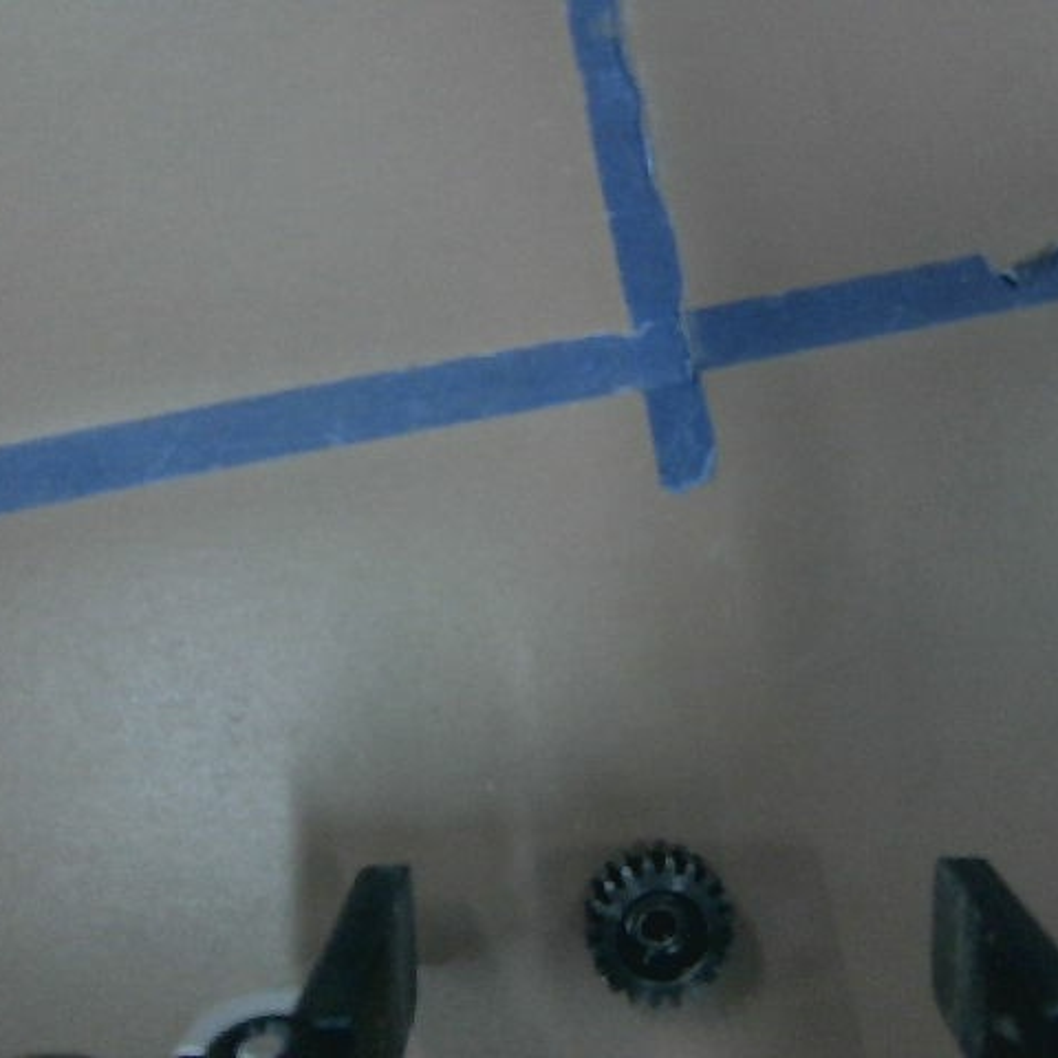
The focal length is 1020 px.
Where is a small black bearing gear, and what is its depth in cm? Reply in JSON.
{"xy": [660, 913], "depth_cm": 15.6}
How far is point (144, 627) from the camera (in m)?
0.154
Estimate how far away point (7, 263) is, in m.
0.154
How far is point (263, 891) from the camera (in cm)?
15.4
